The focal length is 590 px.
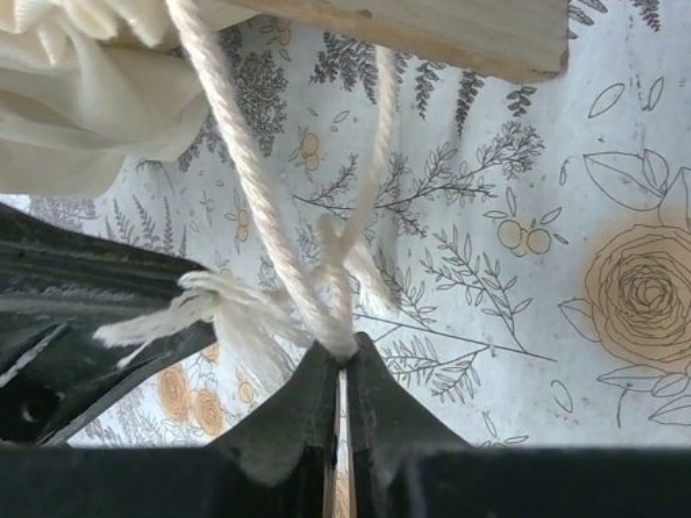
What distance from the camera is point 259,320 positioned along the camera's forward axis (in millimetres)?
133

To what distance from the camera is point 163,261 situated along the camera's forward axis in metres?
0.133

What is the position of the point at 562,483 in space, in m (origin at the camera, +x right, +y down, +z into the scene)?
(0.012, 0.012, 0.032)

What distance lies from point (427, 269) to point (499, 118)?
0.060 m

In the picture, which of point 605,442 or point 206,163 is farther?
point 206,163

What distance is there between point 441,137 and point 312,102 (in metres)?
0.072

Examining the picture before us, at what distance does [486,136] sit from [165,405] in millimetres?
276

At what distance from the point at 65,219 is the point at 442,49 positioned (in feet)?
1.373

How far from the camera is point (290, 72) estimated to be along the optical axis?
0.268m

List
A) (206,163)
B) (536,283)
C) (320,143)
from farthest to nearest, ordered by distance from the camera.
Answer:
(206,163) → (320,143) → (536,283)

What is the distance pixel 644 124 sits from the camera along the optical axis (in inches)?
6.41

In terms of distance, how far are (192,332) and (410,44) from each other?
8.1 centimetres

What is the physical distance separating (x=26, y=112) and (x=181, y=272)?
0.124 m

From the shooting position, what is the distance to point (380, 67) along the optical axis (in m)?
0.225

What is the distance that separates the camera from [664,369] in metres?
0.163

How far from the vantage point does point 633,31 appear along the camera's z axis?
164 millimetres

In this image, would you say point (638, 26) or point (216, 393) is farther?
point (216, 393)

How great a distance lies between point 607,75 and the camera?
169 millimetres

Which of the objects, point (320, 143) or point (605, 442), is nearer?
point (605, 442)

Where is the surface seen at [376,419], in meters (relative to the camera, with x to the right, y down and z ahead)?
(0.005, 0.024, 0.087)

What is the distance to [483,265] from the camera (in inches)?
7.98

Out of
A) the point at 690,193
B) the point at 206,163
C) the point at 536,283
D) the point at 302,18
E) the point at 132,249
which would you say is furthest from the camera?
the point at 206,163

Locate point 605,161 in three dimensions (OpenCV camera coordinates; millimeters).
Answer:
(76, -29, 171)
